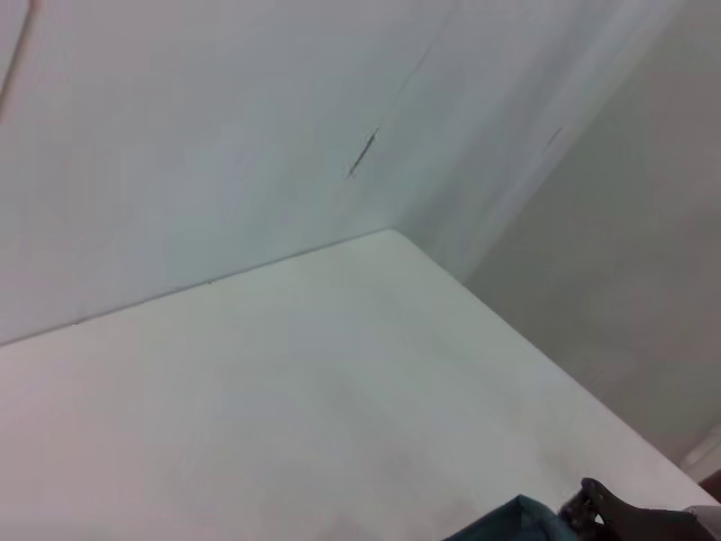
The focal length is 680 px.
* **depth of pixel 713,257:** 1429 millimeters
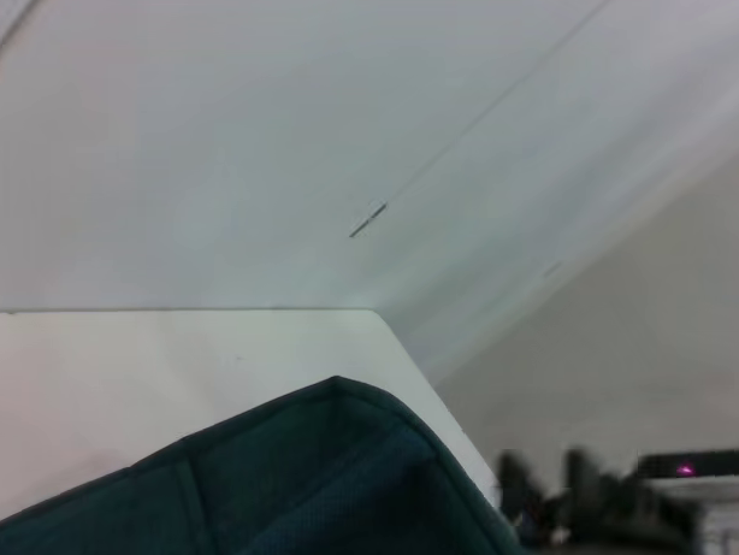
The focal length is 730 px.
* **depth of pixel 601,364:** 1496 millimeters
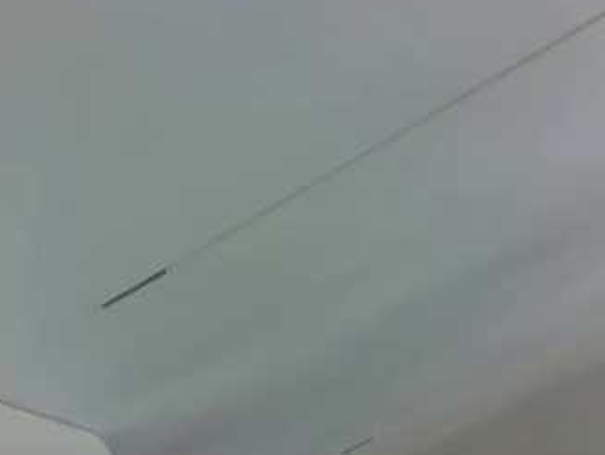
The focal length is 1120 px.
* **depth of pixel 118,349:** 692 millimeters
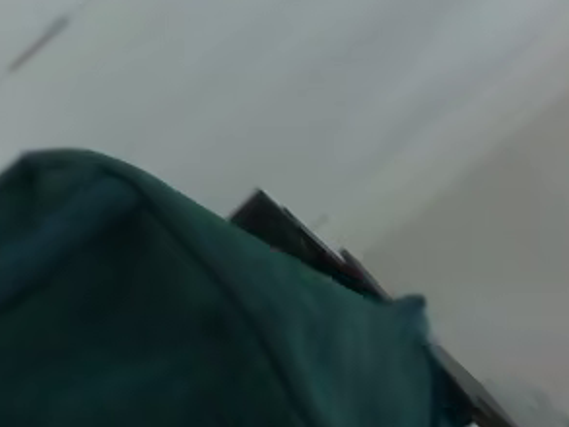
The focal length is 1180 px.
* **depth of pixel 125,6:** 667 millimeters
